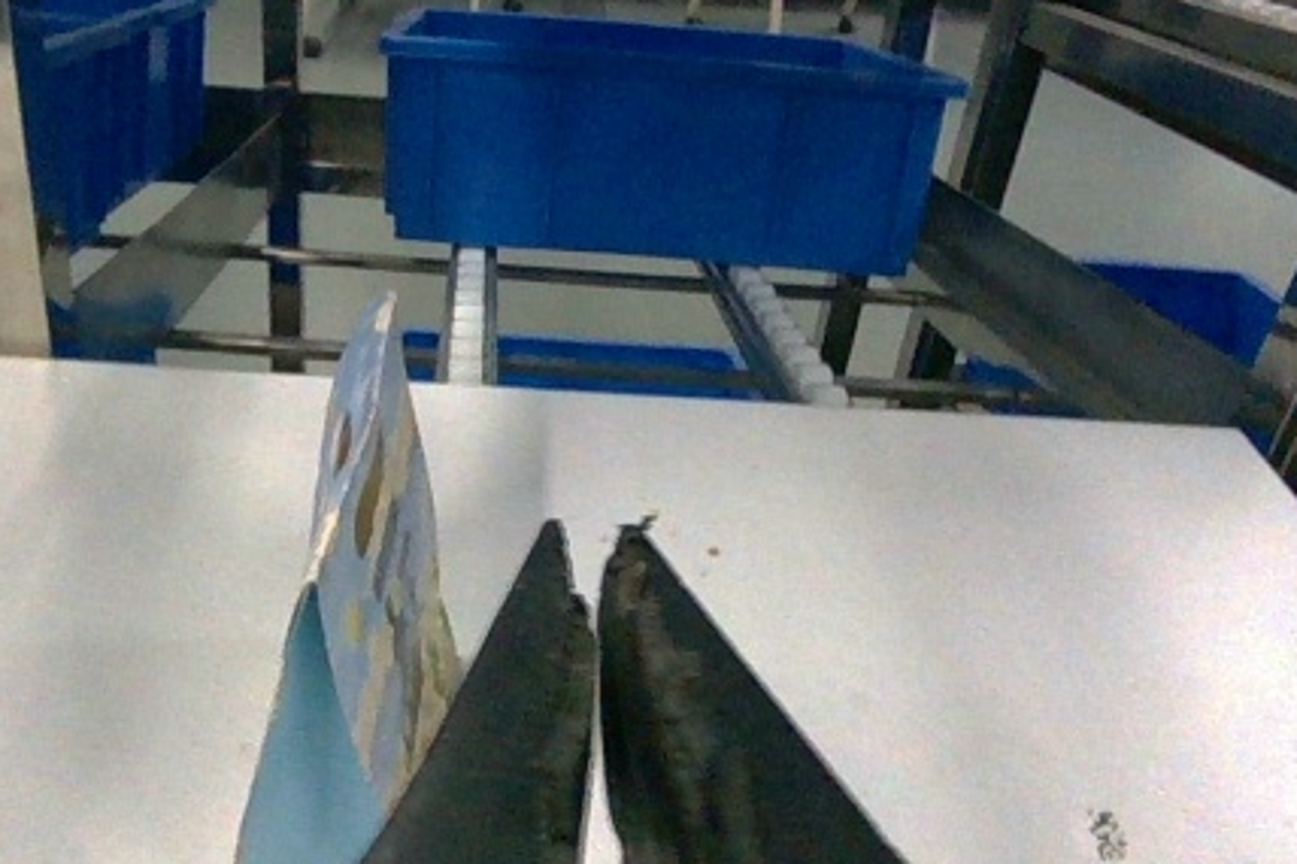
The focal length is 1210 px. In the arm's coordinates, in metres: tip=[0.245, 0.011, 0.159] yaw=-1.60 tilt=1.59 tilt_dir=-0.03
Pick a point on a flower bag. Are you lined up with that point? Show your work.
Flower bag: at (365, 571)
Spot straight below the gripper: below the picture
Gap right in the picture ≈ -0.036 m
Gap up in the picture ≈ 0.161 m
Picture right, in the arm's axes = (cos(yaw), sin(yaw)) = (cos(-1.60), sin(-1.60)) = (-0.029, -1.000)
Picture up, in the arm's axes = (-sin(yaw), cos(yaw)) = (1.000, -0.029)
Move = gap right * picture right + gap up * picture up = -0.036 * (-0.029, -1.000) + 0.161 * (1.000, -0.029) = (0.162, 0.031) m
New position = tip + move = (0.245, 0.011) + (0.162, 0.031) = (0.407, 0.042) m
Length of the move = sqrt(0.162^2 + 0.031^2) = 0.165 m
Lined up (within 0.02 m)? 0.165 >= 0.02, so no
